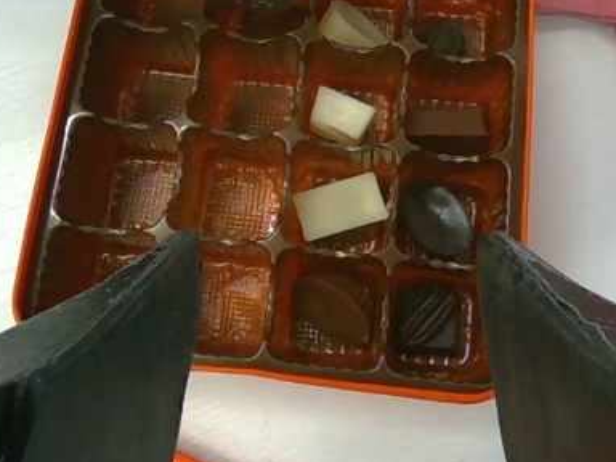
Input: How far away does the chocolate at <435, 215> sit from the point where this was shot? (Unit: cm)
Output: That's 28 centimeters.
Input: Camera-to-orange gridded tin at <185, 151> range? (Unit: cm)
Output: Depth: 28 centimeters.
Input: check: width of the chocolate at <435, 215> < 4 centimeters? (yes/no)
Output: Yes
